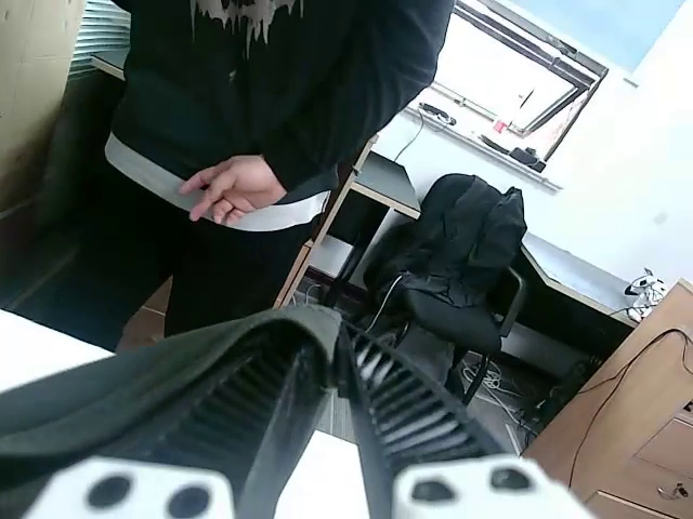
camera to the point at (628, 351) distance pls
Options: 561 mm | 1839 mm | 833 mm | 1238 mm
1839 mm
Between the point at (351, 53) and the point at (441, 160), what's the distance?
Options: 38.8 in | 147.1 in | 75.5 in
75.5 in
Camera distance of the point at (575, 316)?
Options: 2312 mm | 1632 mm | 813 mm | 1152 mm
2312 mm
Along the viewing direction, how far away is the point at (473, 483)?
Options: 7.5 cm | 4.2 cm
7.5 cm
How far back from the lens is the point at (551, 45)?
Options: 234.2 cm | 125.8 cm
234.2 cm
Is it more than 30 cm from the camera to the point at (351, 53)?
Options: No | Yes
Yes
